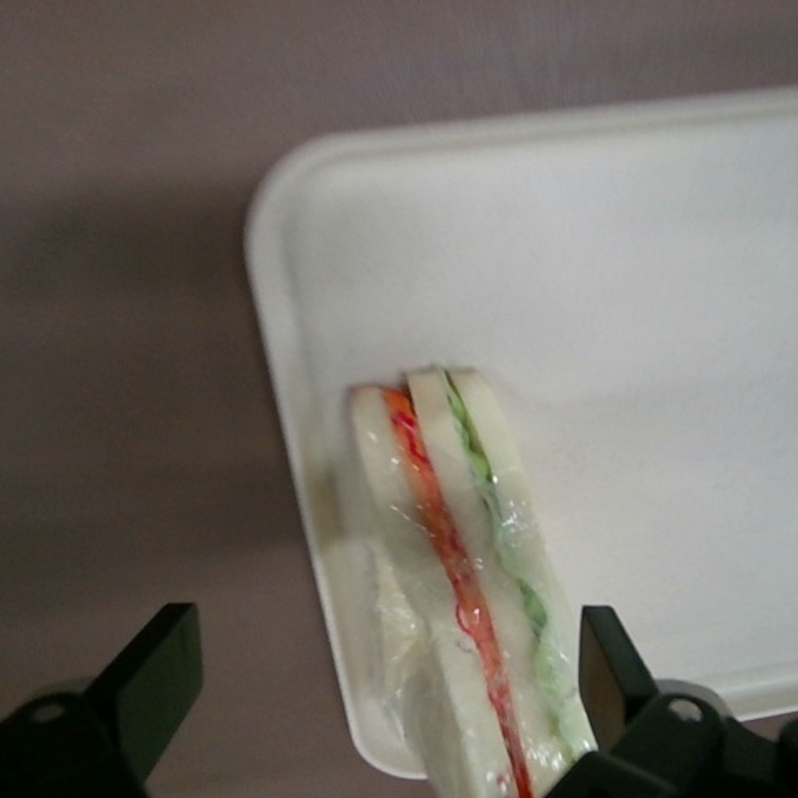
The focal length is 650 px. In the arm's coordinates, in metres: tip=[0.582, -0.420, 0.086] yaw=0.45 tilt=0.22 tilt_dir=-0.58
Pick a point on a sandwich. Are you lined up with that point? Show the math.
Sandwich: pixel (464, 584)
Spot straight below the gripper: (388, 525)
Offset right in the image ~ 0.023 m
Offset up in the image ~ -0.015 m
Image right, in the arm's axes = (cos(yaw), sin(yaw)) = (cos(0.45), sin(0.45)) = (0.900, 0.435)
Image up, in the arm's axes = (-sin(yaw), cos(yaw)) = (-0.435, 0.900)
Move = offset right * image right + offset up * image up = 0.023 * (0.900, 0.435) + (-0.015) * (-0.435, 0.900) = (0.027, -0.003) m
Target = tip + move = (0.582, -0.420) + (0.027, -0.003) = (0.609, -0.423) m
Length of the move = sqrt(0.027**2 + (-0.003)**2) = 0.027 m
Lined up (within 0.02 m)? 0.027 >= 0.02, so no
